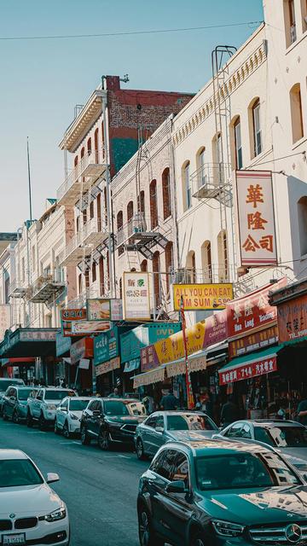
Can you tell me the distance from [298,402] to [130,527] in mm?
12202

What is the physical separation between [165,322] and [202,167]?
665 centimetres

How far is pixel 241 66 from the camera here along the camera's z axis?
29.4m

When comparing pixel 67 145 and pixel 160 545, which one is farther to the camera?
pixel 67 145

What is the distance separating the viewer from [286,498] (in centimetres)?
959

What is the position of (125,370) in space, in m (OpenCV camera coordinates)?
(-1.21, 4.26, 39.19)

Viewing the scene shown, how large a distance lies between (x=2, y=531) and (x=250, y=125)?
2040cm

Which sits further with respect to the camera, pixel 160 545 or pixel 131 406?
pixel 131 406

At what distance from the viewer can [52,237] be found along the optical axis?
198 feet

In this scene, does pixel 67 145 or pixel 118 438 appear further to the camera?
pixel 67 145

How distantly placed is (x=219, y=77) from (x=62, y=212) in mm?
26634

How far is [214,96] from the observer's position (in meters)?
31.6

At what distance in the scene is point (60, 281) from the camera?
2244 inches

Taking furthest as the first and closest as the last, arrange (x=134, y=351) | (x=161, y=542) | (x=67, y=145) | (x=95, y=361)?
1. (x=67, y=145)
2. (x=95, y=361)
3. (x=134, y=351)
4. (x=161, y=542)

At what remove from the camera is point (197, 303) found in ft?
96.7

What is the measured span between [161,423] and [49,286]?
35.5 m

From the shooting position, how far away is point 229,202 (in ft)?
101

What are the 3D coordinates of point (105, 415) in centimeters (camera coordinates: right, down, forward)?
(-147, 434, 2745)

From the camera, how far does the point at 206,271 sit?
33156 millimetres

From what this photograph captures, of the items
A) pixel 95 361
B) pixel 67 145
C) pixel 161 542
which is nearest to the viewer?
pixel 161 542

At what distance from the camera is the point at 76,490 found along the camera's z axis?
59.5ft

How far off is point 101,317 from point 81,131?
49.5ft

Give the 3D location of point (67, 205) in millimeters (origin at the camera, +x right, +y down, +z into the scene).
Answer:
(-5262, -4162, 55156)
